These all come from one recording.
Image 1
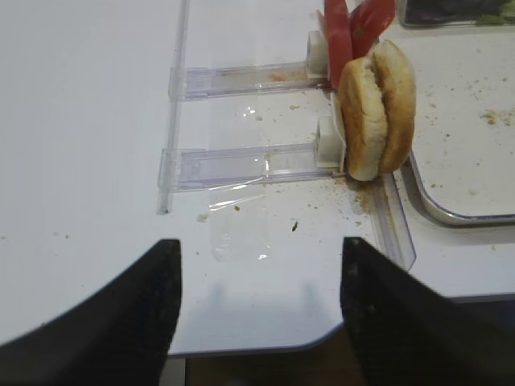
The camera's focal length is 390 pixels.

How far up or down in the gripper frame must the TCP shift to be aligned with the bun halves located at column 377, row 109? 1.8 centimeters up.
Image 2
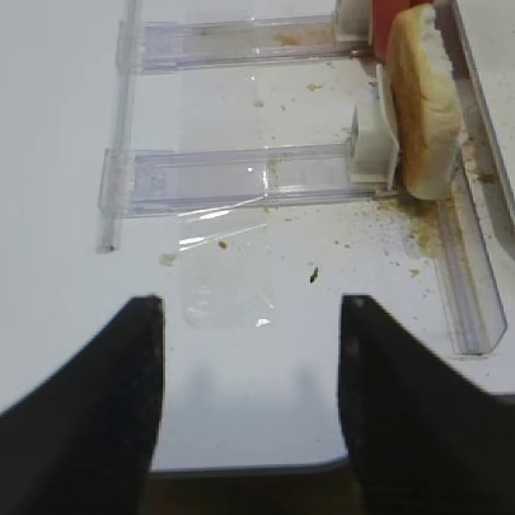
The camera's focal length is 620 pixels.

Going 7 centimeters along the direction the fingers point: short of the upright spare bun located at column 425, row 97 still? Yes.
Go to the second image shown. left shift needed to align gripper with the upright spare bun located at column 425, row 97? No.
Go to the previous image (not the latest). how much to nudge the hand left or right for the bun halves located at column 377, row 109 7.6 centimeters right.
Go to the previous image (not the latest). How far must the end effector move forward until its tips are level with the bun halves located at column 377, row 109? Roughly 14.4 centimeters.
